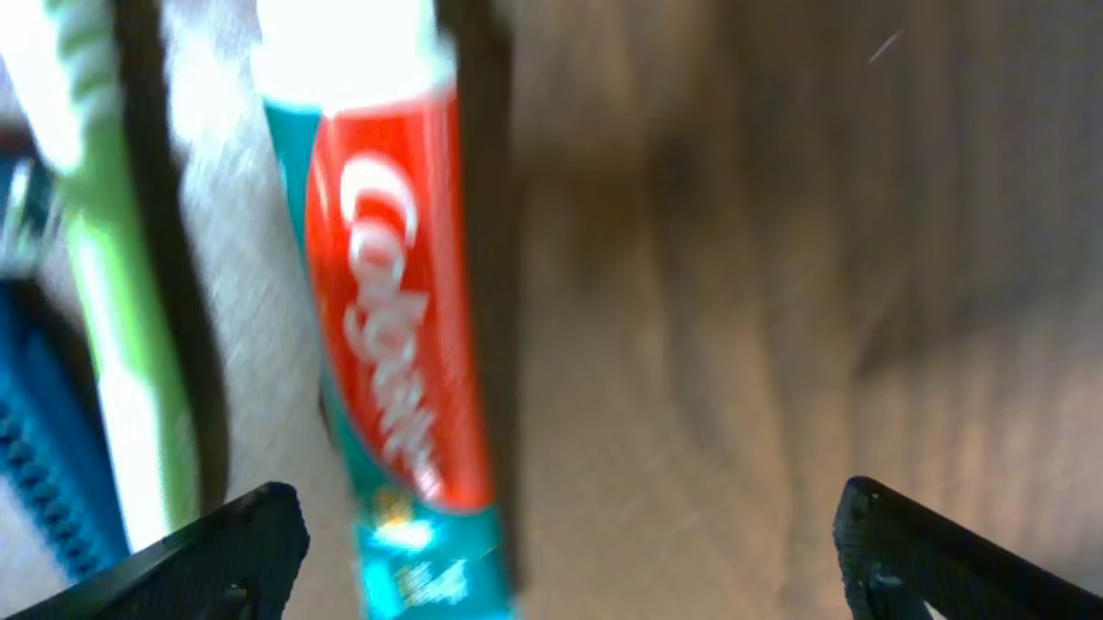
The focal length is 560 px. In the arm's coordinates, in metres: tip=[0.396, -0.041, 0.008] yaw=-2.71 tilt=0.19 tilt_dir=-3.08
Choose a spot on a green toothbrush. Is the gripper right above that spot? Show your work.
Green toothbrush: at (56, 31)
Going straight down, the gripper lands at: (535, 435)
Error right in the image: about -0.051 m
Error up in the image: about 0.073 m
Image right, in the arm's axes = (cos(yaw), sin(yaw)) = (cos(-2.71), sin(-2.71)) = (-0.908, -0.418)
Image up, in the arm's axes = (-sin(yaw), cos(yaw)) = (0.418, -0.908)
Move = error right * image right + error up * image up = -0.051 * (-0.908, -0.418) + 0.073 * (0.418, -0.908) = (0.077, -0.045) m
Target = tip + move = (0.396, -0.041) + (0.077, -0.045) = (0.473, -0.086) m
Distance to move = sqrt(0.077^2 + (-0.045)^2) = 0.089 m
Lined up (within 0.02 m)? 0.089 >= 0.02, so no
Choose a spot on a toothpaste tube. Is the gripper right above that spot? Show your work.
Toothpaste tube: at (354, 59)
Going straight down, the gripper lands at: (535, 435)
Error right in the image: about -0.021 m
Error up in the image: about 0.070 m
Image right, in the arm's axes = (cos(yaw), sin(yaw)) = (cos(-2.71), sin(-2.71)) = (-0.908, -0.418)
Image up, in the arm's axes = (-sin(yaw), cos(yaw)) = (0.418, -0.908)
Move = error right * image right + error up * image up = -0.021 * (-0.908, -0.418) + 0.070 * (0.418, -0.908) = (0.048, -0.055) m
Target = tip + move = (0.396, -0.041) + (0.048, -0.055) = (0.444, -0.096) m
Distance to move = sqrt(0.048^2 + (-0.055)^2) = 0.073 m
Lined up (within 0.02 m)? 0.073 >= 0.02, so no
